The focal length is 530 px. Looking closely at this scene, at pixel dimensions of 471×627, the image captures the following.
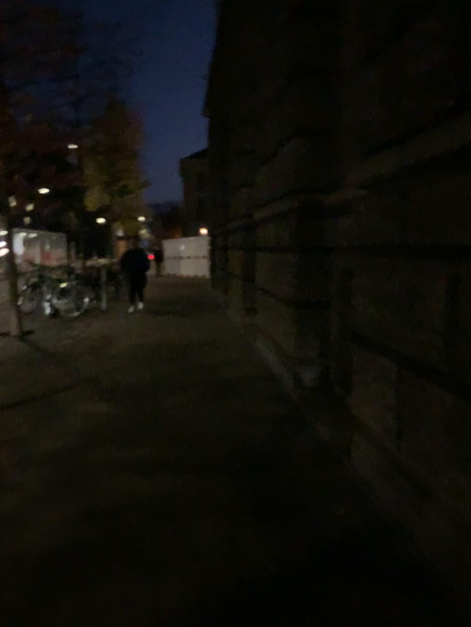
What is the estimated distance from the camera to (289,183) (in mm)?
4832

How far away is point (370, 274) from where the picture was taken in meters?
2.82

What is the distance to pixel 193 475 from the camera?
3.10 meters

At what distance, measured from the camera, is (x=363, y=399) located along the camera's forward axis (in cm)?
300

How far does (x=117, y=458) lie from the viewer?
3.38 meters

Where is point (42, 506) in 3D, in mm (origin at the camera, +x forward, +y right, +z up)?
(2750, -1008, -1049)

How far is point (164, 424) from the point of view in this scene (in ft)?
13.2

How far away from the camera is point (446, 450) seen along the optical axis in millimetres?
2031

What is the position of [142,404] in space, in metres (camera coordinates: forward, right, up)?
(4.56, -0.80, -0.85)

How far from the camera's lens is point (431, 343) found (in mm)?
2154

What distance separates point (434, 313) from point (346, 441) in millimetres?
1500

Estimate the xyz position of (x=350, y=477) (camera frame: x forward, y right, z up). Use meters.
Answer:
(2.99, 0.66, -0.97)

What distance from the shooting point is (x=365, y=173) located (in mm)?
2764

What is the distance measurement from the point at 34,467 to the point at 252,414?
5.53 feet
